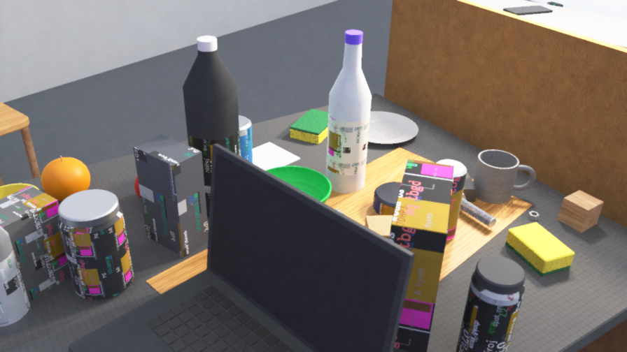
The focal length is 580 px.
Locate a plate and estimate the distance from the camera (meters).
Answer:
(390, 128), 1.356 meters

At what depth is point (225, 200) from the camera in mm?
818

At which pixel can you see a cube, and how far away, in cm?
(580,211), 101.1 cm

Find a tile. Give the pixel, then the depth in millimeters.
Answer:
(271,156), 1228 millimeters

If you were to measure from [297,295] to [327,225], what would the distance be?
126mm

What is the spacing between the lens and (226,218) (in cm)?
82.7

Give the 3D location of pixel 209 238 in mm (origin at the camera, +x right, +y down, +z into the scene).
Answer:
(-155, 94, 872)

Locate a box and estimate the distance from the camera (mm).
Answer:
(35, 239), 817 mm

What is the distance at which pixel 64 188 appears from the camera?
3.370 feet

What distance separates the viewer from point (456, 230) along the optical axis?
1.018 m

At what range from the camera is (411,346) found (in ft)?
2.537

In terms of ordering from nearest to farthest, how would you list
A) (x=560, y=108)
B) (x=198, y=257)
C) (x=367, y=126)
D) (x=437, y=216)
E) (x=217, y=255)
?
(x=437, y=216)
(x=217, y=255)
(x=198, y=257)
(x=367, y=126)
(x=560, y=108)

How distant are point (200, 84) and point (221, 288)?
31.8cm

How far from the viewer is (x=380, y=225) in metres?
0.980

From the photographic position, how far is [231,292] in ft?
2.791

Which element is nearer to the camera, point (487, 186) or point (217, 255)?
point (217, 255)

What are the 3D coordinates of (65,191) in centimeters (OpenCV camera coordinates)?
(-43.8, 2.7, 103.0)

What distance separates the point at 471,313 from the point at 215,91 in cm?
50.6

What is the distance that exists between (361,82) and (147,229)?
44.3 centimetres

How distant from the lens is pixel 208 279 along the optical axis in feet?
2.873

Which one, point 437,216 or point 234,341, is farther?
point 234,341
